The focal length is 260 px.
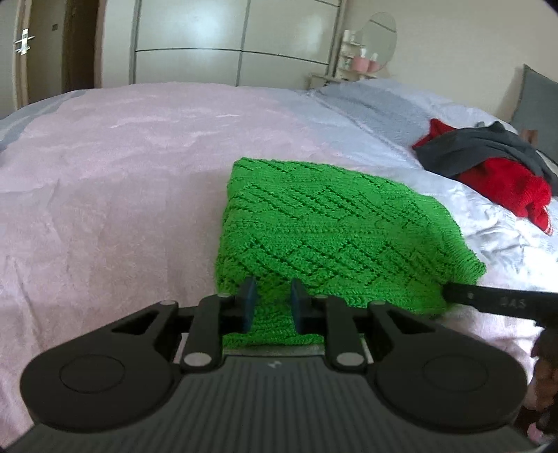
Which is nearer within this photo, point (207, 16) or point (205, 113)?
point (205, 113)

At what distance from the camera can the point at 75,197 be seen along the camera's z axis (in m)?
0.24

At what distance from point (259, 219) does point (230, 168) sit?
0.20 m

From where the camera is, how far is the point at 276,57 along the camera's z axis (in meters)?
1.76

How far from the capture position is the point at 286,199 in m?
0.21

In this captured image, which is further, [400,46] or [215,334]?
[400,46]

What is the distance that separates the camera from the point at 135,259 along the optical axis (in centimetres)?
18.9

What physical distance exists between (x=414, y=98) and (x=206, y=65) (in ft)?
5.01

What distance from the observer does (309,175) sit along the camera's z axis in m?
0.24

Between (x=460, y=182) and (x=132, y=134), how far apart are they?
2.389 feet

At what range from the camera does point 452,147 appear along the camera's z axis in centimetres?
49.7

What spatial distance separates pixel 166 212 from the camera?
251mm

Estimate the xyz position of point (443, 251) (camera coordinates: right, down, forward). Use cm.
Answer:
(15.4, 2.4, 20.1)

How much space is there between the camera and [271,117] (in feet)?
2.09

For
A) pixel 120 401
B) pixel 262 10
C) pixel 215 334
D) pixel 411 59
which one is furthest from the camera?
pixel 262 10

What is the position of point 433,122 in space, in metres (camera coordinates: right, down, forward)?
(0.536, -0.359, 0.708)

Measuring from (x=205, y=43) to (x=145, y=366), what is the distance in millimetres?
2084

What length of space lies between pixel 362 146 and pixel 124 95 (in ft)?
2.66

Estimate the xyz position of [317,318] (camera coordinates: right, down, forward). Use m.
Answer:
(0.016, 0.036, 0.095)

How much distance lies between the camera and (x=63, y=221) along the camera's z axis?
0.20 meters

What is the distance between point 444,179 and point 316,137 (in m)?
0.30

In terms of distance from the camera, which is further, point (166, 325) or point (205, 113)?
point (205, 113)

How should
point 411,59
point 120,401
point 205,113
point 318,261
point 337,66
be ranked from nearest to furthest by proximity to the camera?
point 120,401 < point 318,261 < point 205,113 < point 411,59 < point 337,66
